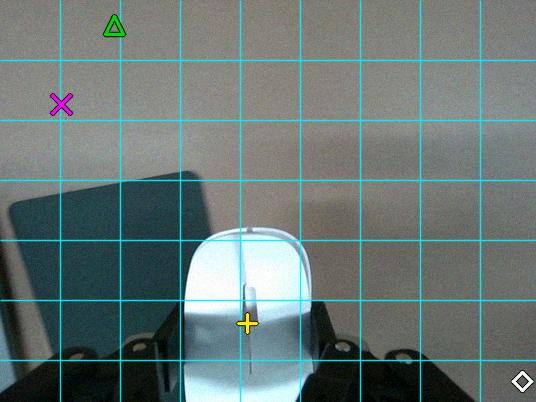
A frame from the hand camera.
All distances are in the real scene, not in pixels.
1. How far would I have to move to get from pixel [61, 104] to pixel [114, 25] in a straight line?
Approximately 7.3 centimeters
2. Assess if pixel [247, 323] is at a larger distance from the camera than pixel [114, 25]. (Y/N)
N
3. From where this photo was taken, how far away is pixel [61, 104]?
Approximately 25.0 centimeters
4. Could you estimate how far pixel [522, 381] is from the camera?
Approximately 28.6 centimeters
